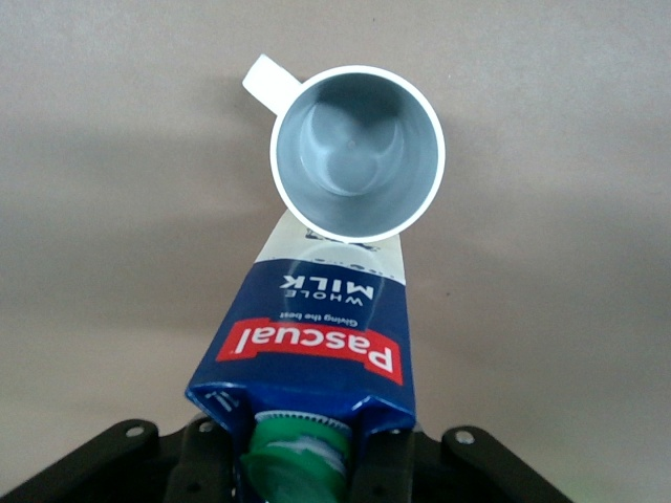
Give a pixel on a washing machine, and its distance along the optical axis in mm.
This image doesn't seem to have a washing machine in it.
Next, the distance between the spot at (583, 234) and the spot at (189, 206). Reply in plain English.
Close to 294mm.
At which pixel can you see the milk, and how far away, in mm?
(315, 336), 120mm
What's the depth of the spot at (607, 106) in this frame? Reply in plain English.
It's roughly 271mm from the lens.
